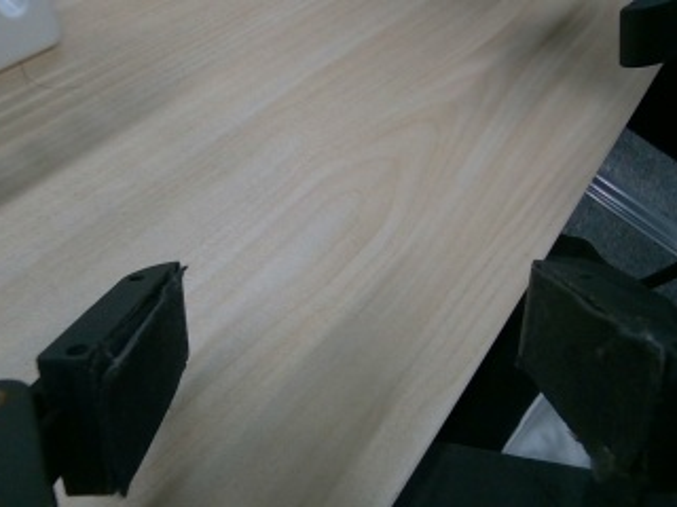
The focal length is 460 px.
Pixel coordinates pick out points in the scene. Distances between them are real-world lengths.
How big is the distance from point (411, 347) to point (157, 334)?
0.259 feet

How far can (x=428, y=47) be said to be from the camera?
20.7 centimetres

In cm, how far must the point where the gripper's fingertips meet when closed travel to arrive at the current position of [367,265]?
3.1

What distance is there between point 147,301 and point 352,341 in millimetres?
68

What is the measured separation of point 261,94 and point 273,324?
8.9 cm

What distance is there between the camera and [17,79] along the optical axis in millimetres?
144

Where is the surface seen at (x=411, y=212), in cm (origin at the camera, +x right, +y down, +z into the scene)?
(2.5, -1.4, 15.9)

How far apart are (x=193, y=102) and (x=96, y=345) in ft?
0.385

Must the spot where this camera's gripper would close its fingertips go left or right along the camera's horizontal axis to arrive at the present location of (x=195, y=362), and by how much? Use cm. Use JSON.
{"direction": "left", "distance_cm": 4.2}

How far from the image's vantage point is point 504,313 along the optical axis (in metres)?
0.149

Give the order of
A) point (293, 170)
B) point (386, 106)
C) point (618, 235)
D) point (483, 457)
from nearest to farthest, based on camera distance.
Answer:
point (293, 170) < point (386, 106) < point (483, 457) < point (618, 235)

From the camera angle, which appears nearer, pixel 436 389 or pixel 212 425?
pixel 212 425

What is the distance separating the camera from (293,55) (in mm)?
182

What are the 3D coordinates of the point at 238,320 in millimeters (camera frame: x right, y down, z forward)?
(-28, 18, 125)

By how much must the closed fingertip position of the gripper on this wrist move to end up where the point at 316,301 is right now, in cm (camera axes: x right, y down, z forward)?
(-1.1, 0.6, 2.0)

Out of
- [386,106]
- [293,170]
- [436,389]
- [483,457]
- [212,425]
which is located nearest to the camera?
[212,425]

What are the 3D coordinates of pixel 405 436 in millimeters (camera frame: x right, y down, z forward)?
(18, 49, 123)

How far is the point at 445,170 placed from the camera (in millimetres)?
173

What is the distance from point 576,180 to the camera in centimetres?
18.9

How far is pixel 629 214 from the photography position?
45.14 inches

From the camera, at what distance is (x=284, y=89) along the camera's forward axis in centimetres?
17.2

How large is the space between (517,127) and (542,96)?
30mm

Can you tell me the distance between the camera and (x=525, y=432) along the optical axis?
0.233 m

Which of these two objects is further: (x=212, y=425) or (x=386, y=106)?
(x=386, y=106)

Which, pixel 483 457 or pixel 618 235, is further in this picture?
pixel 618 235

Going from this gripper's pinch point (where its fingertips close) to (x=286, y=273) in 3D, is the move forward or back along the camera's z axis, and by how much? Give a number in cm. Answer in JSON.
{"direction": "forward", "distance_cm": 2.2}
